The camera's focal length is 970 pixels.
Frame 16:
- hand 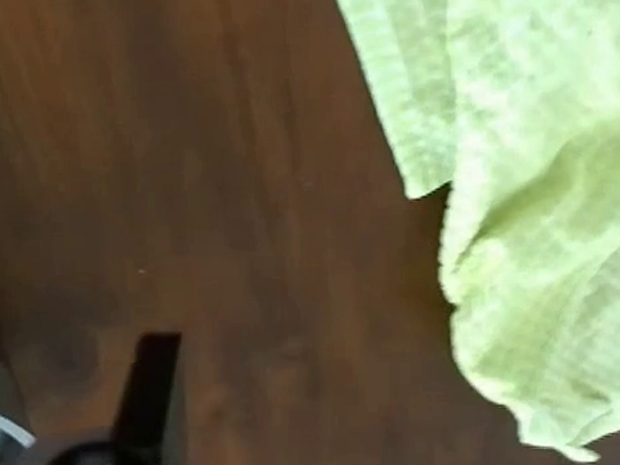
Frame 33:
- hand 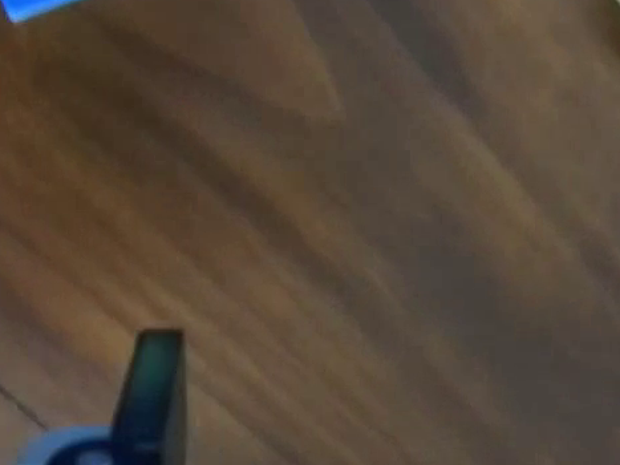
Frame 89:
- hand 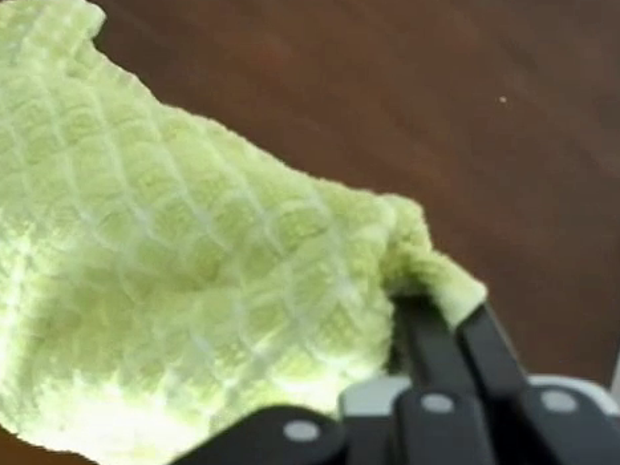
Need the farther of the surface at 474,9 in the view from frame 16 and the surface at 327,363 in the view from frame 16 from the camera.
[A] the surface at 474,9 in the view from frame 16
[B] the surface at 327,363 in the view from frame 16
B

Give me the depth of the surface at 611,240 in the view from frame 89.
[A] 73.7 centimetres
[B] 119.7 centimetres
A

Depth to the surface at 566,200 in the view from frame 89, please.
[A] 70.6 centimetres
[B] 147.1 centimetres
A

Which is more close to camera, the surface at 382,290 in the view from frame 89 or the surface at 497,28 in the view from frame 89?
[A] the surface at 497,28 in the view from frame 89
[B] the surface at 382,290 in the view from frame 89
B

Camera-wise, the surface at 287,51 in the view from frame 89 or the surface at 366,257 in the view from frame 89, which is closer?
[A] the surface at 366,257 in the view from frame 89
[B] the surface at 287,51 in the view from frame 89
A

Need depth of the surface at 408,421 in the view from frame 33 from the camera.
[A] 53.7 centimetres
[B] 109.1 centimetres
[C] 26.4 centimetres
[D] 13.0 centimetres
C

